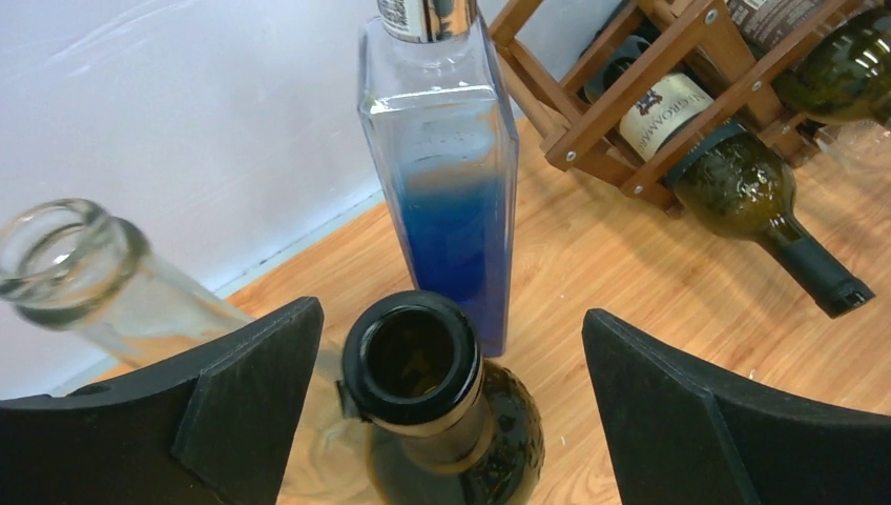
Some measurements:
in the photo, does the label at pixel (676, 100) have to go down or up to get to the wine bottle at pixel (731, 181)? down
are my fingertips right of the wine bottle at pixel (731, 181)? True or false? false
Is it true that advancing the gripper 10 centimeters would make its fingertips overshoot the wine bottle at pixel (731, 181)? True or false? false
Could you check whether the label at pixel (676, 100) is right or left of the gripper in this image? right
